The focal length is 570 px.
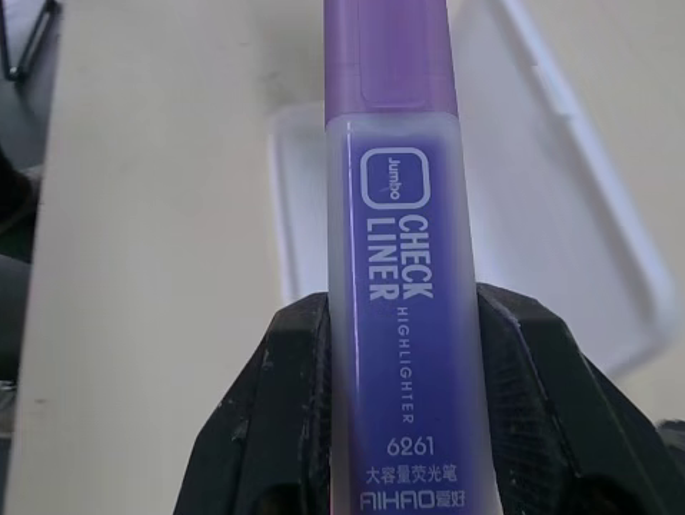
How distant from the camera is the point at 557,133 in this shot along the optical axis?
0.217 metres

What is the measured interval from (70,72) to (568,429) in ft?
1.310

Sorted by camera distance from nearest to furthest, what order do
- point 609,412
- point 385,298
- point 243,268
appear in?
point 609,412 < point 385,298 < point 243,268

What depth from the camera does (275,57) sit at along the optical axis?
377 millimetres

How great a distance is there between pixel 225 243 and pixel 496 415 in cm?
23.5

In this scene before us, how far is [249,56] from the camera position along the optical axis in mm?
378

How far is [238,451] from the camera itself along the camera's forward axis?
0.063m

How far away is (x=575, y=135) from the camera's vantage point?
0.206 m

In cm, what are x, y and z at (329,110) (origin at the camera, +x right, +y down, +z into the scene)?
(-0.2, -2.6, 10.0)

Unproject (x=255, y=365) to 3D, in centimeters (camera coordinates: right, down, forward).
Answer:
(-1.1, 1.4, 7.5)

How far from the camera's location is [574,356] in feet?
0.231

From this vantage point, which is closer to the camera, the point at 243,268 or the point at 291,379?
the point at 291,379

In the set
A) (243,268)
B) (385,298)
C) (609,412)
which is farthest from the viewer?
(243,268)

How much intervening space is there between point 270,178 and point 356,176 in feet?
0.774

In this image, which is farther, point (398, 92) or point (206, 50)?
point (206, 50)

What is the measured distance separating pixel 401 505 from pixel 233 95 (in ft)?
1.053

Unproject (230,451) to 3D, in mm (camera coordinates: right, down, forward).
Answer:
(-12, 22, 63)

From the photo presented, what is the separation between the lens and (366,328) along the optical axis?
8.5 cm

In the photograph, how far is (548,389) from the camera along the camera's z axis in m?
0.066

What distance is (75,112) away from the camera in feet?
1.156

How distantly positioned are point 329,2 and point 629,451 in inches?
3.53

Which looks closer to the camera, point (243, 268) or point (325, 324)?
point (325, 324)

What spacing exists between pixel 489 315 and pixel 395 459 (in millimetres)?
25
